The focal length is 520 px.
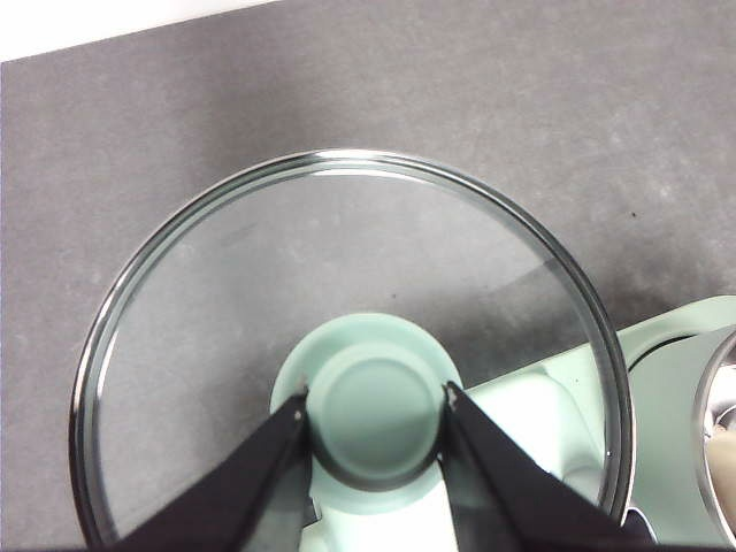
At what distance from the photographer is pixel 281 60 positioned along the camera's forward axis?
45.6 centimetres

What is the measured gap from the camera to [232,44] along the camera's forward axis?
0.454 meters

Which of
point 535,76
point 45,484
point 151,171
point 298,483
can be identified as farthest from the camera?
point 535,76

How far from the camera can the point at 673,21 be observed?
0.514 meters

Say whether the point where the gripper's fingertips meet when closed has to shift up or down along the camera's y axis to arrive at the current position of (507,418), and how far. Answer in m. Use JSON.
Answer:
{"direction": "down", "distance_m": 0.053}

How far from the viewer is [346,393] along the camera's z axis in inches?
4.18

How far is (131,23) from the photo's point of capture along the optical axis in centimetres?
43.8

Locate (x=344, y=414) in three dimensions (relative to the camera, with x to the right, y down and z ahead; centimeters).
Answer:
(-0.6, 2.8, 10.5)

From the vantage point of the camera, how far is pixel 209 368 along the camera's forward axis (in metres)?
0.381

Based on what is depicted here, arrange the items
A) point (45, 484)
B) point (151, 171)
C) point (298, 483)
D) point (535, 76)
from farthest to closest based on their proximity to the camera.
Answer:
point (535, 76), point (151, 171), point (45, 484), point (298, 483)

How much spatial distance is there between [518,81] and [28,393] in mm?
465

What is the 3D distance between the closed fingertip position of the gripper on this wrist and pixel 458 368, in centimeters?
28.9

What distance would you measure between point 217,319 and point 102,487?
0.836ft

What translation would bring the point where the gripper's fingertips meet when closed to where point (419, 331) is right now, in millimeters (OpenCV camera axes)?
(9, -17, 0)

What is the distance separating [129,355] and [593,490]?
1.039 ft

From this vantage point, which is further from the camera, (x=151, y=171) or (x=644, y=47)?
(x=644, y=47)

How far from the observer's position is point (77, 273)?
388 mm

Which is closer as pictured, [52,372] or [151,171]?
[52,372]

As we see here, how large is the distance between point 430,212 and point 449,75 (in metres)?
0.134

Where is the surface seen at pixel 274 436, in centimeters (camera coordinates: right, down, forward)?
(-1.9, 2.9, 9.5)

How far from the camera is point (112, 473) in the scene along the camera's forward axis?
1.167 feet

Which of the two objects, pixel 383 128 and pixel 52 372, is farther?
pixel 383 128

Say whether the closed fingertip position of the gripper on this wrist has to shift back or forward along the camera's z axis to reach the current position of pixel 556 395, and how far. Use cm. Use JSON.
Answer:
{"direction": "forward", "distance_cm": 19.1}

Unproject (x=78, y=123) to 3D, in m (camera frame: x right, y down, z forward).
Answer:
(-0.238, -0.122, 0.419)

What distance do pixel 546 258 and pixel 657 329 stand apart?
0.876 feet

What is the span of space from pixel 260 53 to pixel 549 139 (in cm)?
26.4

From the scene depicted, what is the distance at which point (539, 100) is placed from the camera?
473 millimetres
